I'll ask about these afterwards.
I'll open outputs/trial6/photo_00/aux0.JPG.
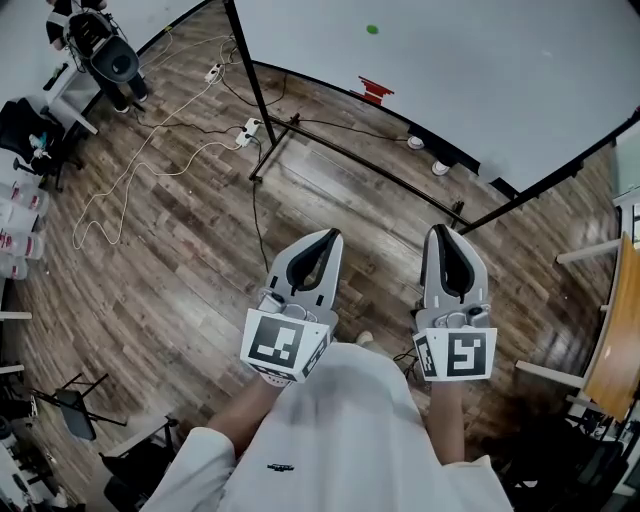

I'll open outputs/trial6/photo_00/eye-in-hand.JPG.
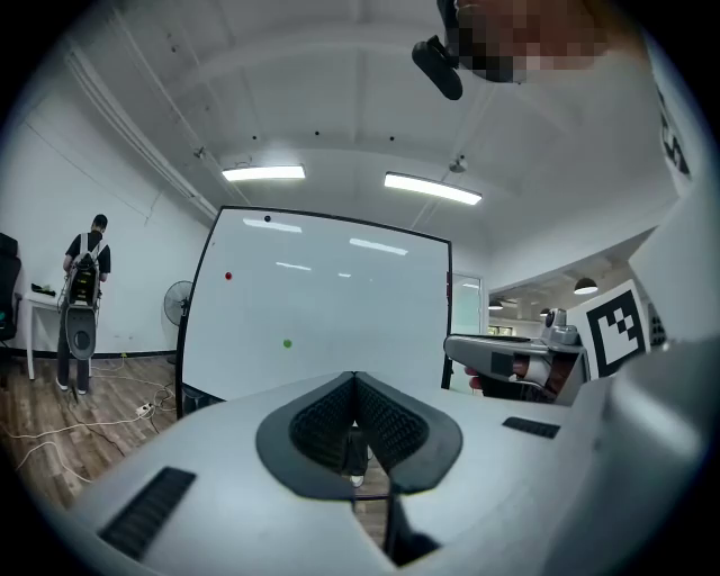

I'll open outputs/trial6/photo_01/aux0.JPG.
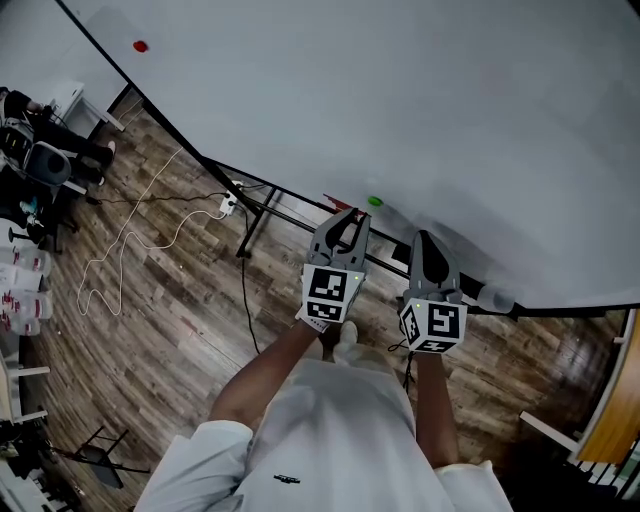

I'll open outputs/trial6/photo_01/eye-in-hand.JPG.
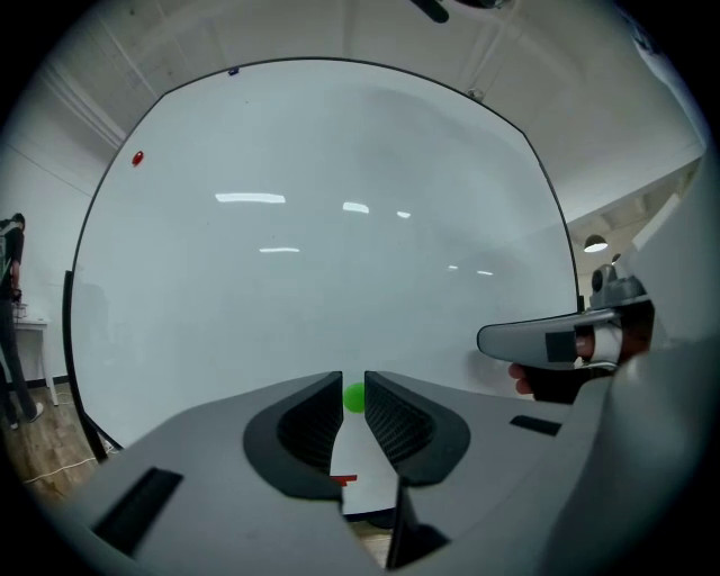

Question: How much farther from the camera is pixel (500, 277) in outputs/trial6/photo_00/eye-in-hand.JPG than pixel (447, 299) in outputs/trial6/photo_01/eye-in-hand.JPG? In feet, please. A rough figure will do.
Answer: 9 feet

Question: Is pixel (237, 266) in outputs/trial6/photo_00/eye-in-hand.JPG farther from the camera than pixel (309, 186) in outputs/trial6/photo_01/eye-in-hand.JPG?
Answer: yes

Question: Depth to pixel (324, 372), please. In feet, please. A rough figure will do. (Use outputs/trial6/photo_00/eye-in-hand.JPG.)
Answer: around 2 feet

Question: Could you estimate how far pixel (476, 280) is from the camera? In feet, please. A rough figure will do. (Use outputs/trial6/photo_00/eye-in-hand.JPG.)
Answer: around 11 feet

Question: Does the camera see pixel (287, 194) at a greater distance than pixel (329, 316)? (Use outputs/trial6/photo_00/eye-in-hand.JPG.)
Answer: yes

